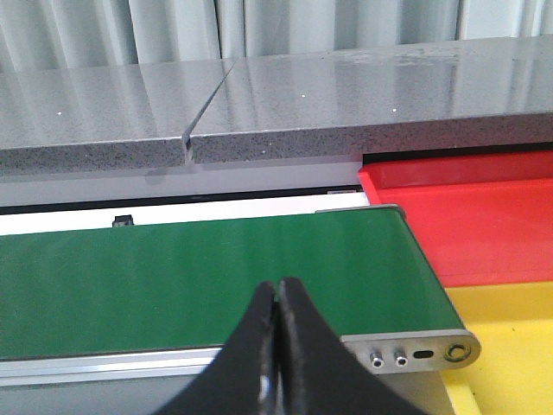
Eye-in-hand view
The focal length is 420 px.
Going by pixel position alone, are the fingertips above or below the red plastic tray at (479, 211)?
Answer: Below.
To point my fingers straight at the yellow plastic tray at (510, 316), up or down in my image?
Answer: Down.
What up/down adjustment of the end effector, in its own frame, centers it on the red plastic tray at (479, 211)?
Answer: Down by 117 mm.
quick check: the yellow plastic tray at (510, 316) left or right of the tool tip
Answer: Right.
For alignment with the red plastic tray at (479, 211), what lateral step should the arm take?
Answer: Right by 230 mm.
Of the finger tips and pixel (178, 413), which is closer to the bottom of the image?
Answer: Pixel (178, 413).
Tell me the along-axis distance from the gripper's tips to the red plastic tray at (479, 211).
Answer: 359 mm.
